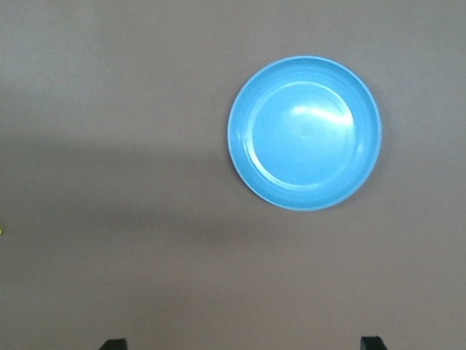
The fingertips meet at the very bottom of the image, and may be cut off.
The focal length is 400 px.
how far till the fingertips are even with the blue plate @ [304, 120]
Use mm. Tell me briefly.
Roughly 376 mm.
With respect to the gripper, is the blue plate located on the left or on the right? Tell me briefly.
right
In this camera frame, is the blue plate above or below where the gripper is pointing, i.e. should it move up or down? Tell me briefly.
Up from the camera's view.
